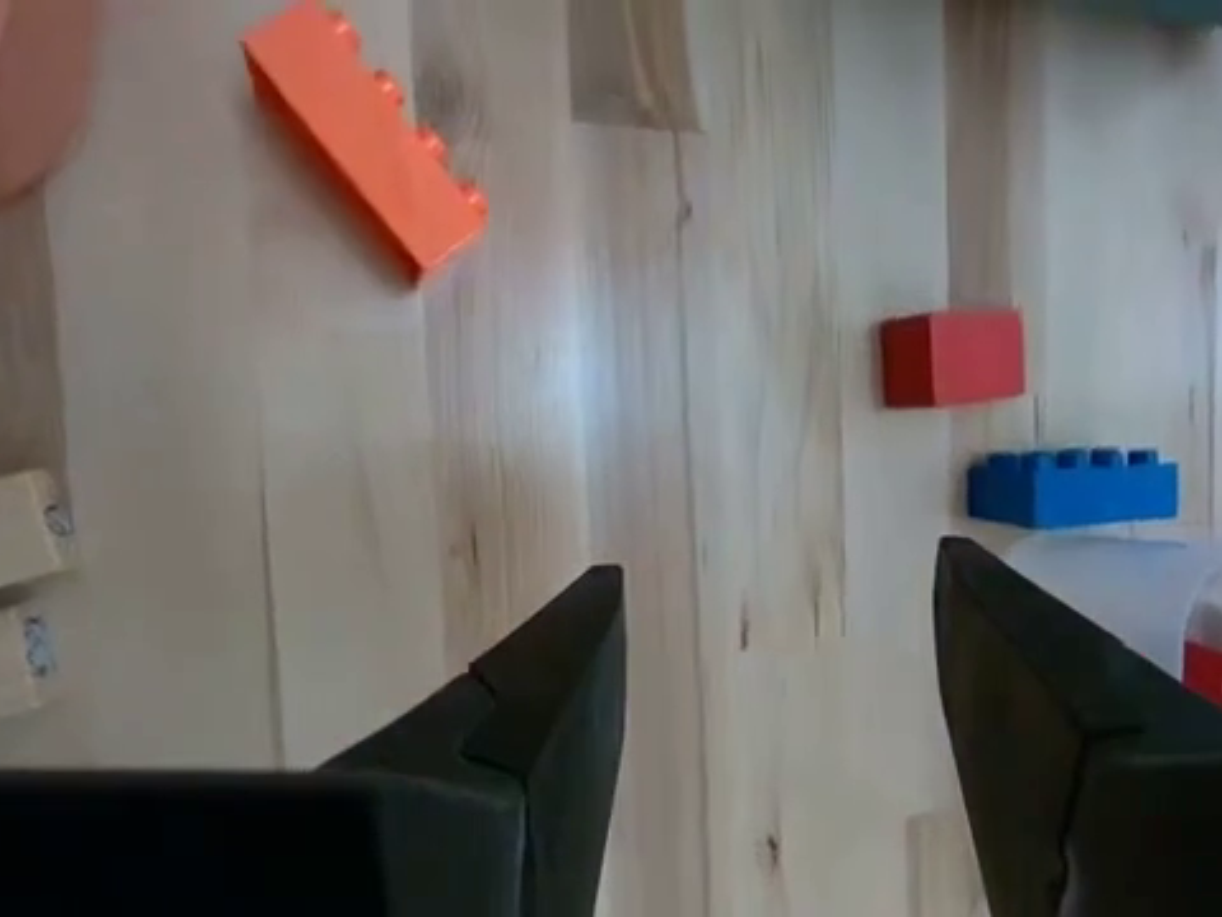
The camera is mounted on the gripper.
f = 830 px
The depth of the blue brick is 10.5 in.
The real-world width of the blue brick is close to 1.0 in.
